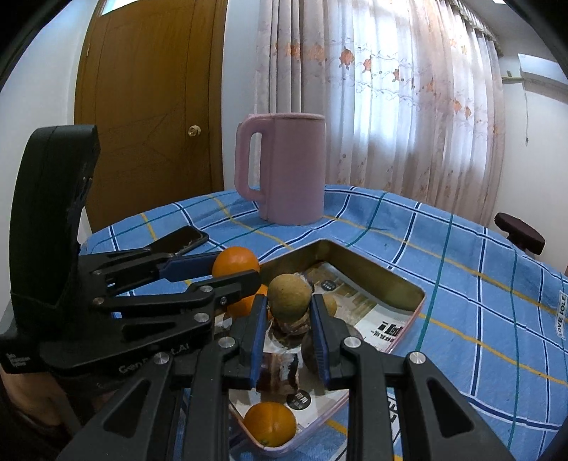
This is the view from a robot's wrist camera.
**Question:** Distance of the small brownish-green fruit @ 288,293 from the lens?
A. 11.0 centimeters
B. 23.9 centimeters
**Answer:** A

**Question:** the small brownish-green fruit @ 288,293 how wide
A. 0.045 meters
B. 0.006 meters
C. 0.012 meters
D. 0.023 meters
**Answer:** D

